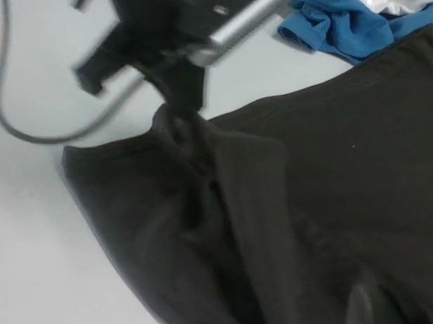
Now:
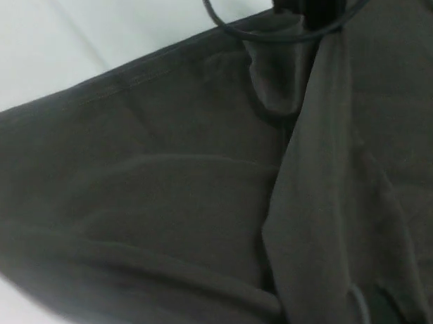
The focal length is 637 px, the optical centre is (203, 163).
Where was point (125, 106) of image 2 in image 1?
[134, 170]
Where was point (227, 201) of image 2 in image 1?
[226, 256]
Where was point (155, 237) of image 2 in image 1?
[160, 288]
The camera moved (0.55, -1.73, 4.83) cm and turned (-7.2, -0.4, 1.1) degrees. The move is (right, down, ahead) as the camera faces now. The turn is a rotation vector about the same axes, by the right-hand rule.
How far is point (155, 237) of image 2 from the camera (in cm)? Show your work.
In image 1: (160, 288)
Lens distortion: small
With the camera's turn undone = (160, 288) rotated by (7.2, 0.4, -1.1) degrees = (167, 207)
Parallax in y = 207 - 237 = -30 px
Pixels from centre = 207 - 163 = 44 px
Depth = (focal length * move down - pixels from centre * move ahead) / parallax = (637 * (-1.73) - 44 * 4.83) / (-30) = (-1102.01 - 212.52) / (-30) = -1314.53 / (-30) = 43.8 cm
